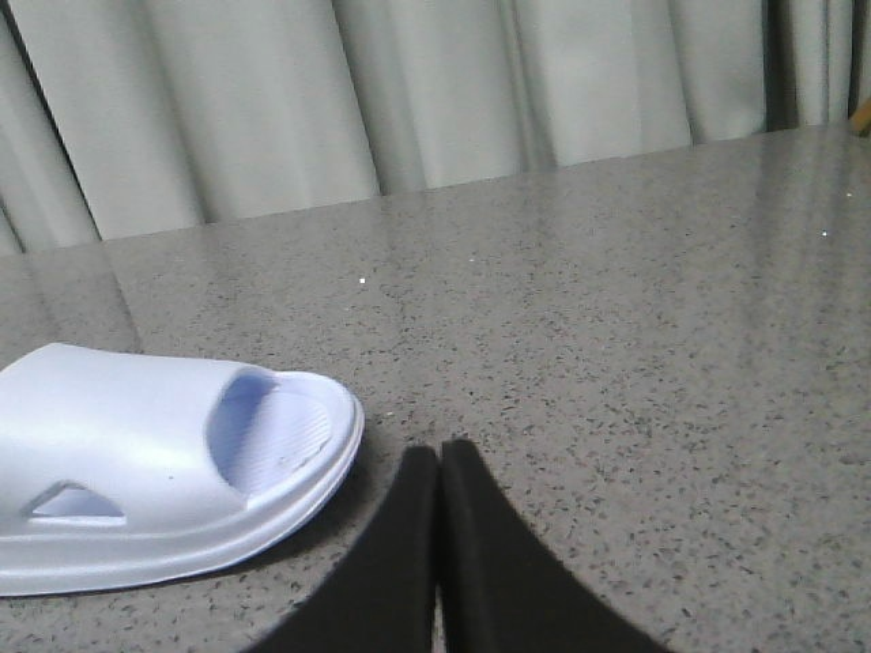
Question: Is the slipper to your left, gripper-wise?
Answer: yes

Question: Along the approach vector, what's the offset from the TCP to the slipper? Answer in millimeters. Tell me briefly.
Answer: Approximately 87 millimeters.

